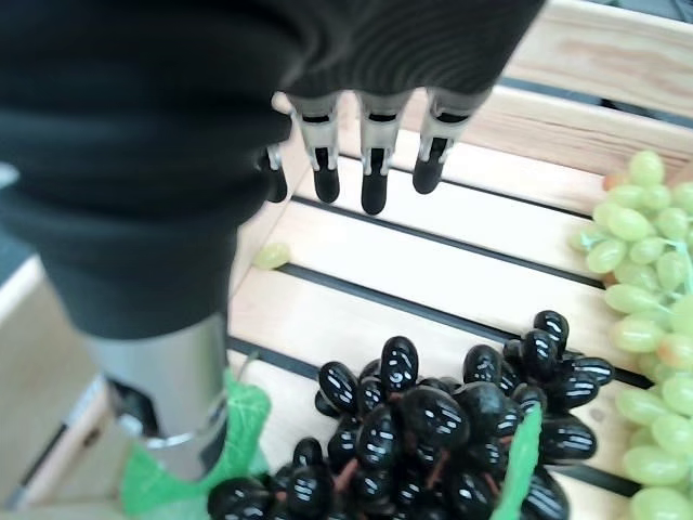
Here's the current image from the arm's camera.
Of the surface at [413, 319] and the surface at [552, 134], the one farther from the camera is the surface at [552, 134].
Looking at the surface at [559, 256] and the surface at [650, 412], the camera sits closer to the surface at [650, 412].
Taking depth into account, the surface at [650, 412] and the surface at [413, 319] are fourteen centimetres apart.
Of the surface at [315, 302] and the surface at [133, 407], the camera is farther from the surface at [315, 302].
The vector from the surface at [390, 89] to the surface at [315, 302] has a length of nineteen centimetres.
